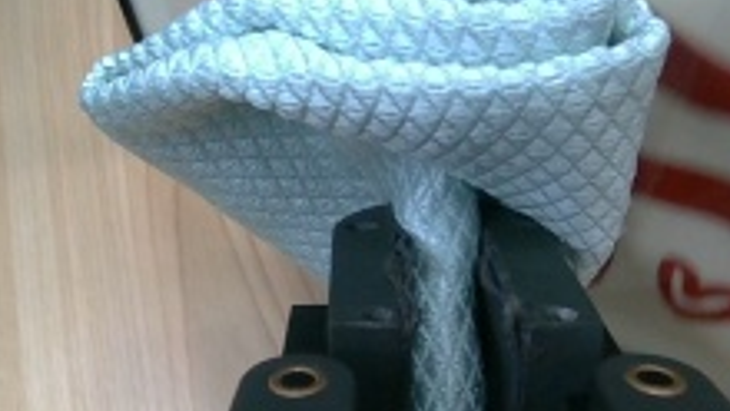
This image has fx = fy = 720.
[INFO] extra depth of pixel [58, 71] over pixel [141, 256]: 1.5 inches.
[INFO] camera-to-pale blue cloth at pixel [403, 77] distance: 3.0 inches.
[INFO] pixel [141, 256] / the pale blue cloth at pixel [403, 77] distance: 3.9 inches.
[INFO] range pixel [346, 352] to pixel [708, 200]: 1.8 inches.
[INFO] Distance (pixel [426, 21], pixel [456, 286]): 1.3 inches.
